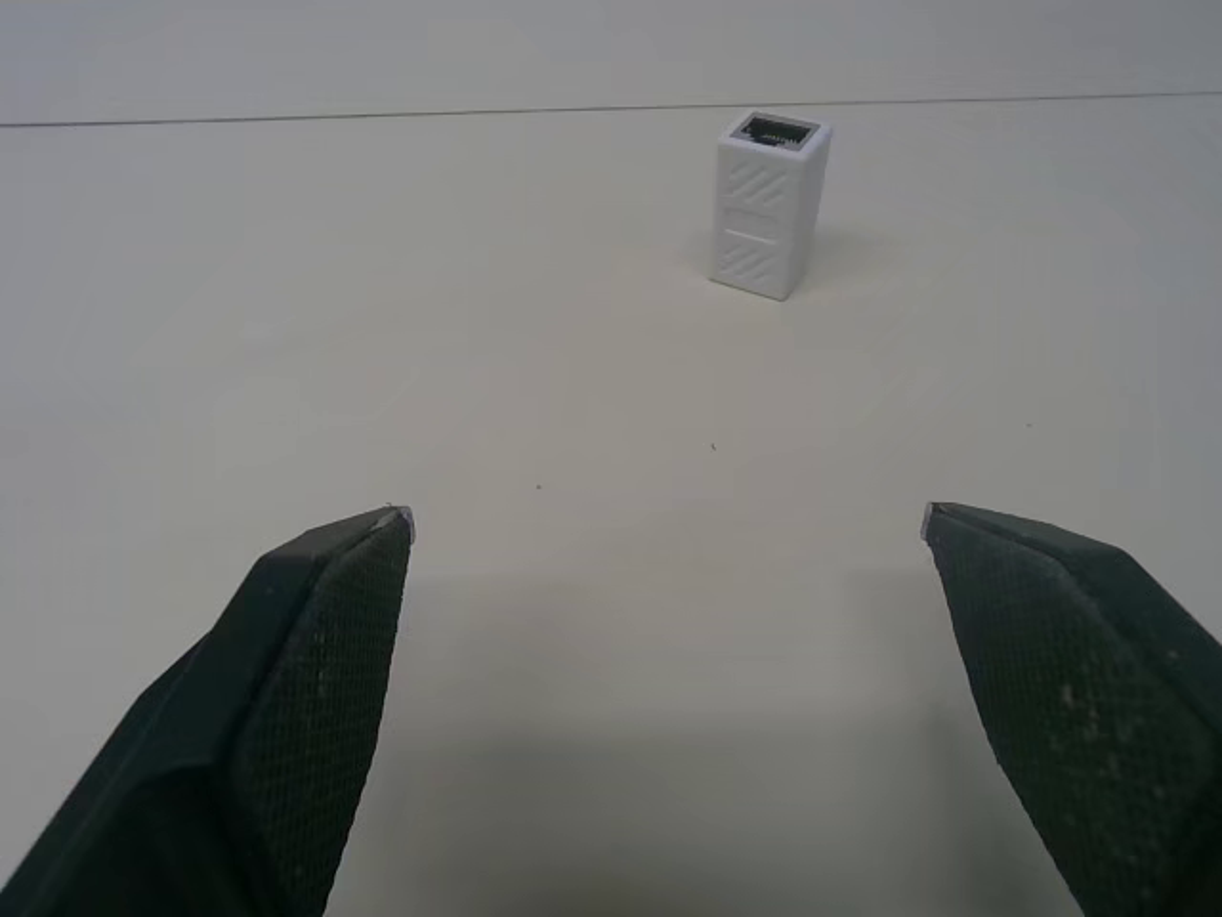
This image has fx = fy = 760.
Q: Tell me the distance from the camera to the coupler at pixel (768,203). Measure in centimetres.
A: approx. 16.4 cm
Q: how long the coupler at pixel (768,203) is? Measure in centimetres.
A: approx. 3.8 cm
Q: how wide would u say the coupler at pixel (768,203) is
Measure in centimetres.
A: approx. 2.4 cm
